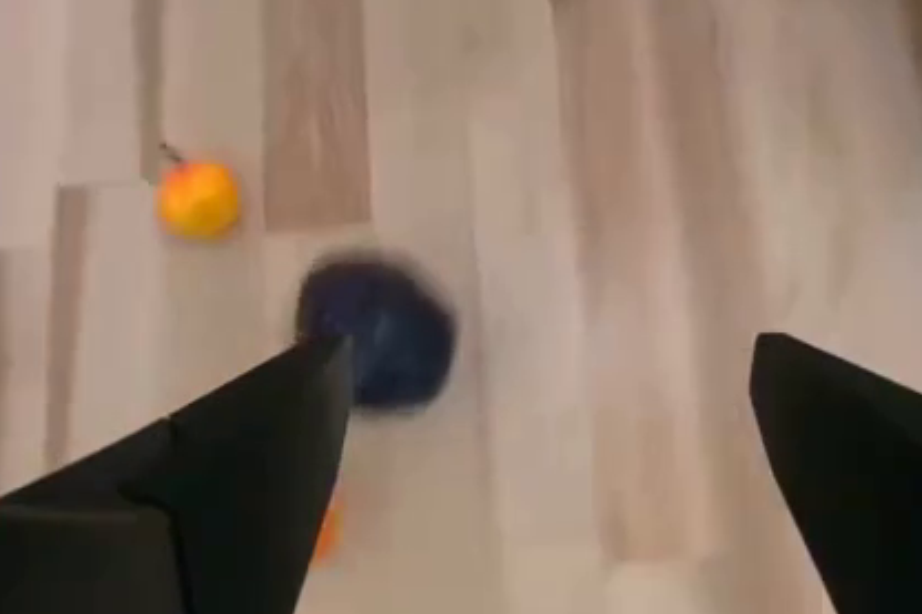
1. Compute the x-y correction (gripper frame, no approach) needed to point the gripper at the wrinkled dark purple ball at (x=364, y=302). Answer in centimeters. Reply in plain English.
The sideways and vertical offset from the gripper's axis to the wrinkled dark purple ball at (x=364, y=302) is 5.4 centimeters left and 5.3 centimeters down.
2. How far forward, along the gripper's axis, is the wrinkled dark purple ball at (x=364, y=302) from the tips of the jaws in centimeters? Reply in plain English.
Along the gripper's pointing direction, the wrinkled dark purple ball at (x=364, y=302) lies ahead of the fingertips by 13.2 centimeters.
